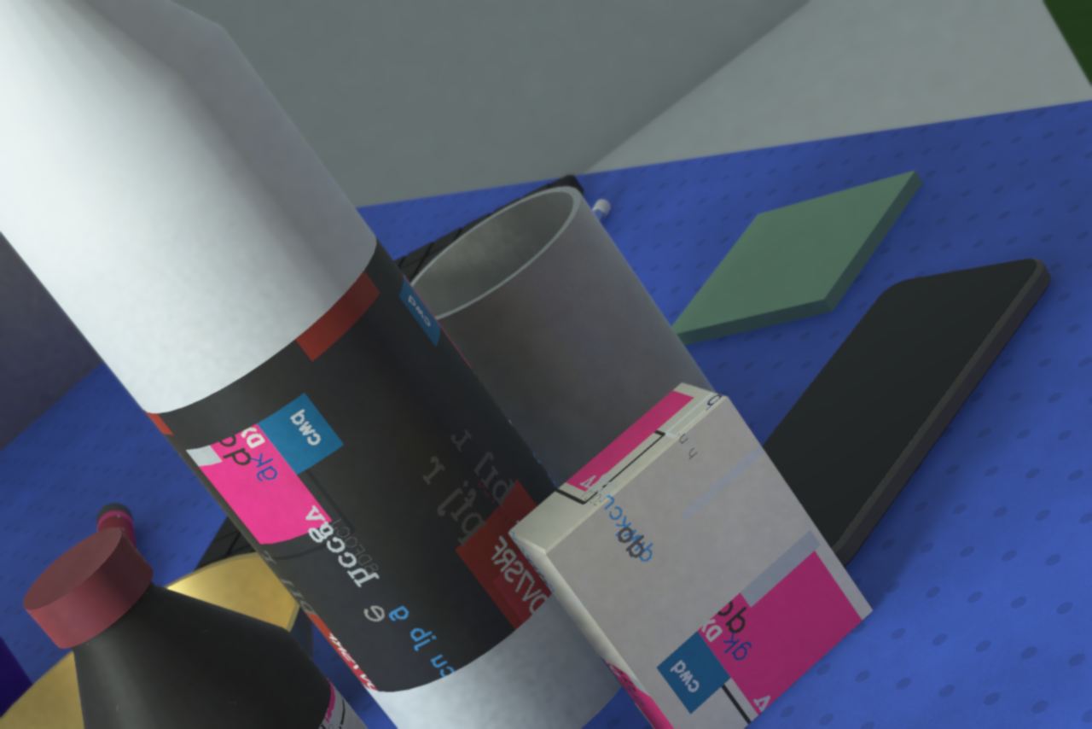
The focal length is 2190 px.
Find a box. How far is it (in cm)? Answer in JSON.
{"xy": [692, 566], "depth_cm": 61.3}
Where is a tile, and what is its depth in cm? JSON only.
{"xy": [796, 260], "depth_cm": 87.0}
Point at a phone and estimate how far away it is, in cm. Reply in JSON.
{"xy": [897, 393], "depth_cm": 72.3}
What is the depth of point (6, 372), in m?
1.392
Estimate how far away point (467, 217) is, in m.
1.211
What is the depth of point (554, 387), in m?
0.743
